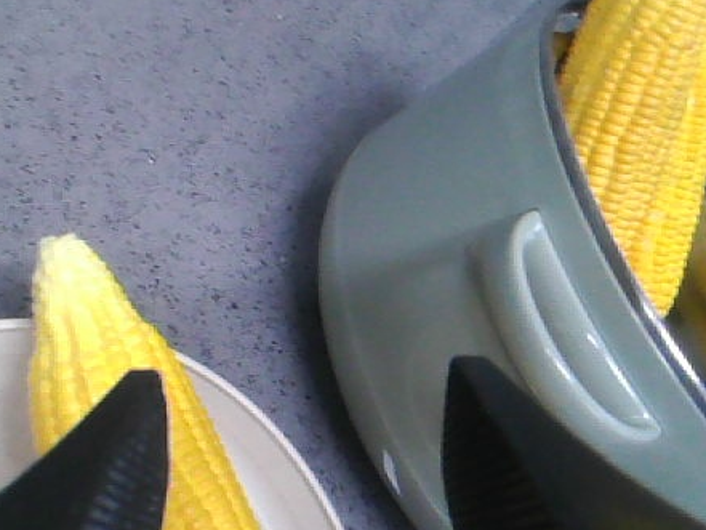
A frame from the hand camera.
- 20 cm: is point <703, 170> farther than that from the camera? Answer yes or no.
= Yes.
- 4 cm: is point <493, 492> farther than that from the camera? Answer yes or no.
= Yes.
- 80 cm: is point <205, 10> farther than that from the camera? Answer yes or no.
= No.
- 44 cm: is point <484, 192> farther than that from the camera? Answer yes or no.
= No.
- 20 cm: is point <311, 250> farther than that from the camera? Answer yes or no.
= Yes.
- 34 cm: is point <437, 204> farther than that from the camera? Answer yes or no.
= No.
